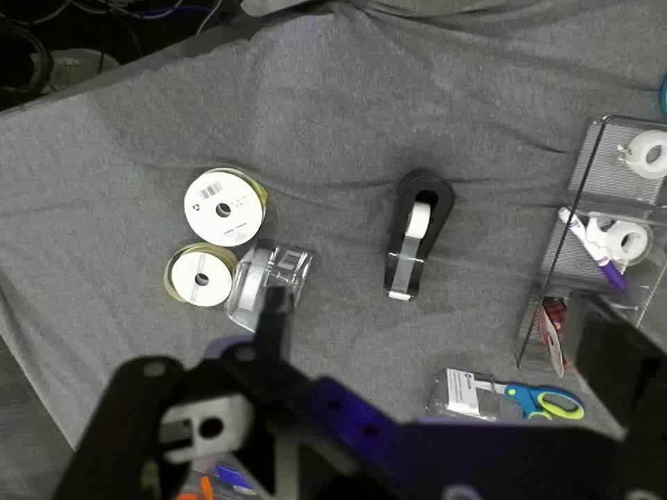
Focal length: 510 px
Q1. Report the depth value at the white tape roll at pixel (640, 153).
(A) 61.1 cm (B) 30.4 cm
A1. (A)

Q2. depth from camera for the white label at pixel (463, 393)
(A) 69.7 cm (B) 130.0 cm
A2. (A)

Q3. 30 cm: is the purple-capped white marker at pixel (592, 248) farther than that from the camera?
(A) Yes (B) No
A3. (A)

Q4. The white tape roll at pixel (640, 153) from the white label at pixel (463, 393), distance?
(A) 37.7 cm (B) 62.7 cm (C) 104.0 cm
A4. (A)

Q5. Depth of the spot at pixel (118, 197) from the viewer?
(A) 38.6 cm (B) 216.4 cm (C) 68.5 cm (D) 121.8 cm
A5. (C)

Q6. Depth estimate for the spot at pixel (76, 219), please.
(A) 70.3 cm (B) 150.8 cm
A6. (A)

Q7. For this image, determine the depth of the spot at pixel (117, 444).
(A) 8.6 cm (B) 13.3 cm
A7. (A)

